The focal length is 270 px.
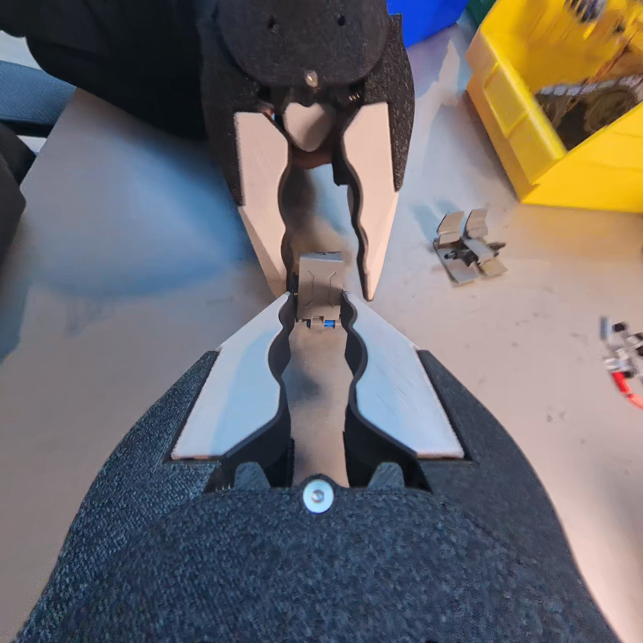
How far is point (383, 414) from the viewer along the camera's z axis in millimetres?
72

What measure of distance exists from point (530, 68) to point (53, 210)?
0.509 m

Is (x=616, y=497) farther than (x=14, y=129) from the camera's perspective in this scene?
No

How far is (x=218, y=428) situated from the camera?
68 millimetres

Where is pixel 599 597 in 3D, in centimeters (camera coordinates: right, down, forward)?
(15.7, 15.6, 15.2)

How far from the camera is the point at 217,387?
79 millimetres

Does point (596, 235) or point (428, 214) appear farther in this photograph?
point (596, 235)

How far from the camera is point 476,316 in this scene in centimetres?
21.0

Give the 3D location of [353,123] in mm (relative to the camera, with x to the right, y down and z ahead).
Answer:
(16, -98, 134)

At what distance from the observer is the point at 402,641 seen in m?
0.037

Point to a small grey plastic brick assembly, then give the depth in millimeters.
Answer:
(319, 285), 148 millimeters

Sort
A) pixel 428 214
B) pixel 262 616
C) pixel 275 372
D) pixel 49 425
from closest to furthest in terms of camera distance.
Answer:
pixel 262 616 → pixel 275 372 → pixel 49 425 → pixel 428 214

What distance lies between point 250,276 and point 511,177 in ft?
0.949

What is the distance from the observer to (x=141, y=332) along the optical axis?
0.155 metres

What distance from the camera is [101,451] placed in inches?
5.13

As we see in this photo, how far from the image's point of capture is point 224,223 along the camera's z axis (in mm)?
195

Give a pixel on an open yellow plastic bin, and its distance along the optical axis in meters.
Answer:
[556, 115], 0.282 meters

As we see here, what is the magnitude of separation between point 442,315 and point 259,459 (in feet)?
0.582

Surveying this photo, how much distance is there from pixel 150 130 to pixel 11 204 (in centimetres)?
11.3
